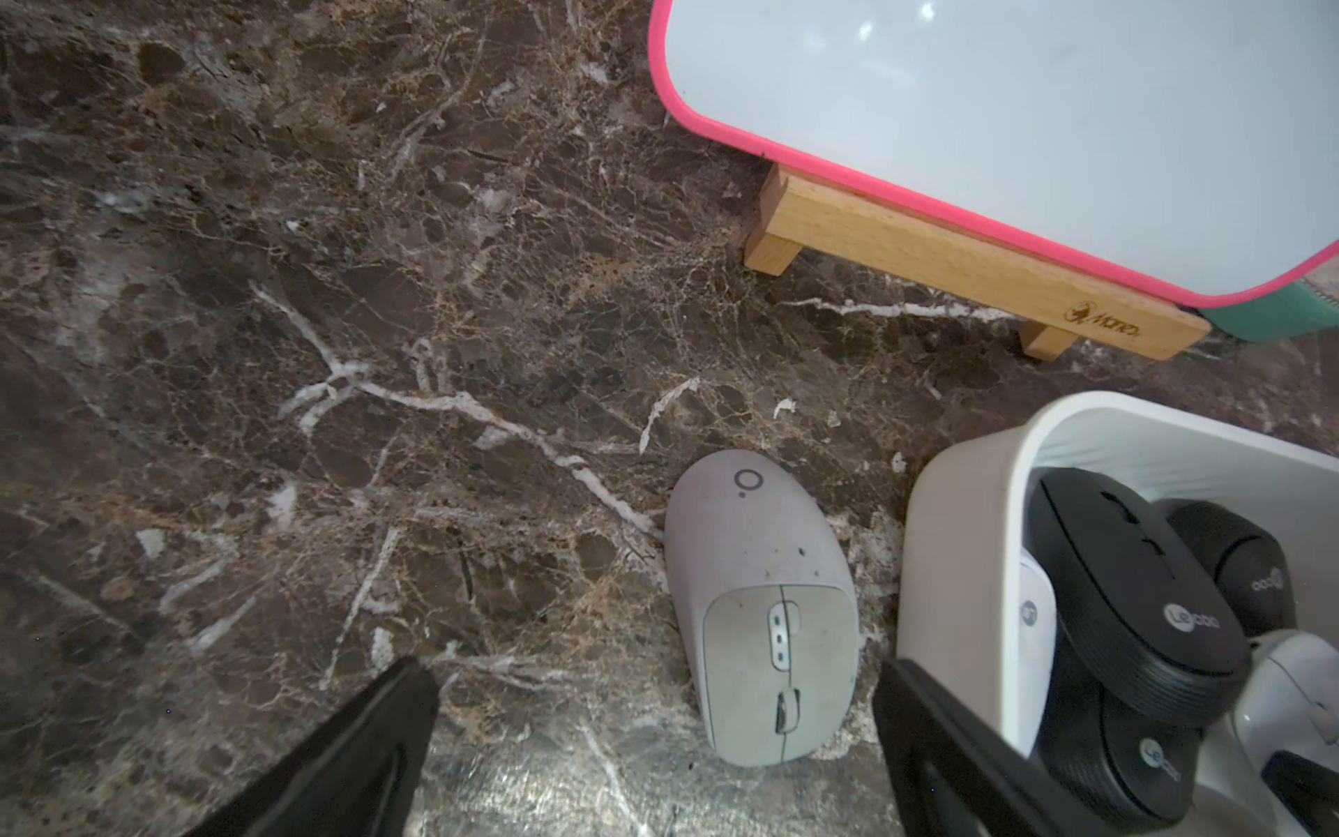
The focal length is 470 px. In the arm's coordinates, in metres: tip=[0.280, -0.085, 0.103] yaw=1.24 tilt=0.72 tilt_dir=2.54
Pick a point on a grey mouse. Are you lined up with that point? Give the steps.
Grey mouse: pixel (761, 617)
Going straight down, the gripper lands at: (602, 610)
Error right in the image ~ 0.049 m
Error up in the image ~ 0.002 m
Image right, in the arm's axes = (cos(yaw), sin(yaw)) = (cos(1.24), sin(1.24)) = (0.325, 0.946)
Image up, in the arm's axes = (-sin(yaw), cos(yaw)) = (-0.946, 0.325)
Move = error right * image right + error up * image up = 0.049 * (0.325, 0.946) + 0.002 * (-0.946, 0.325) = (0.014, 0.047) m
Target = tip + move = (0.280, -0.085) + (0.014, 0.047) = (0.294, -0.038) m
Distance to move = sqrt(0.014**2 + 0.047**2) = 0.049 m
Lined up (within 0.02 m)? 0.049 >= 0.02, so no
